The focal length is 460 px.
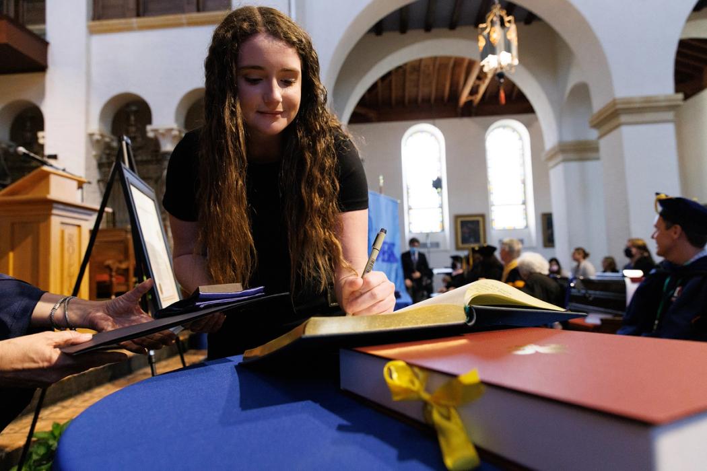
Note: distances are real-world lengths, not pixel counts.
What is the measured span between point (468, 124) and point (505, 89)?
1510mm

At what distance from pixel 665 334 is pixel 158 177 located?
9.10 meters

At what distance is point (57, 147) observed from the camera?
7.81 metres

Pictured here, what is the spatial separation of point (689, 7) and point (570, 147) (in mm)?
3392

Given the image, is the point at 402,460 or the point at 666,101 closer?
the point at 402,460

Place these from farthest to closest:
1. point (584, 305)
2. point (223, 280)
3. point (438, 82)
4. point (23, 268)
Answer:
1. point (438, 82)
2. point (584, 305)
3. point (23, 268)
4. point (223, 280)

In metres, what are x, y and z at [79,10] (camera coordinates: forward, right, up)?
(7.99, -4.79, 3.94)

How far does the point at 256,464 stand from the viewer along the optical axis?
1.18 feet

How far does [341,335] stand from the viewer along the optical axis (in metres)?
0.50

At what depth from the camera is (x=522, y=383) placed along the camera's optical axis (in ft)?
1.12

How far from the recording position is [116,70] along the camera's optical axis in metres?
8.00

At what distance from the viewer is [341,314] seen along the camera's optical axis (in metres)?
1.18

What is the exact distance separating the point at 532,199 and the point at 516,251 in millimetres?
10180

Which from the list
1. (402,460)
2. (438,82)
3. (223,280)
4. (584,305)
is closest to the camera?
(402,460)

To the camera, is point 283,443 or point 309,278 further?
point 309,278

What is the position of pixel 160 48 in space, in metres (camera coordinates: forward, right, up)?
(7.97, -3.37, 3.26)

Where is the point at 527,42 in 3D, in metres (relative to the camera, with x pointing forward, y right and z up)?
(10.00, 3.81, 4.22)

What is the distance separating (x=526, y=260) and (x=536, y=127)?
1176cm

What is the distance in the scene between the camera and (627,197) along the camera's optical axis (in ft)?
22.4

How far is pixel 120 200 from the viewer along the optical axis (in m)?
9.35

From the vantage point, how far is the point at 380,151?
14945 millimetres

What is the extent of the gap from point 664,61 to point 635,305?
229 inches

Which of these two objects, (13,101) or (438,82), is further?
(438,82)
